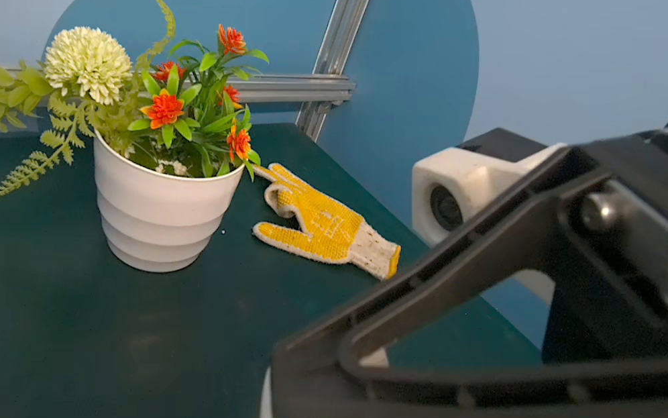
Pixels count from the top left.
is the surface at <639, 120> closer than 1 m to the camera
Yes
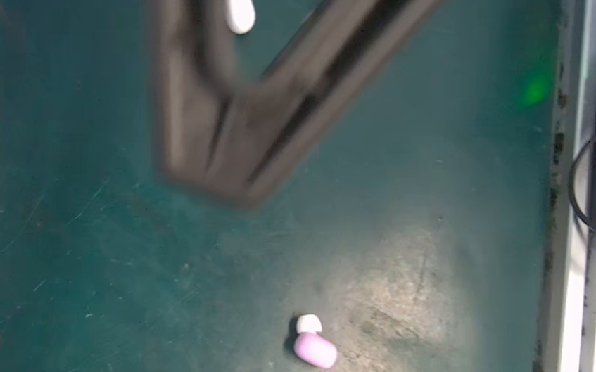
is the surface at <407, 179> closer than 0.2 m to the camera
No
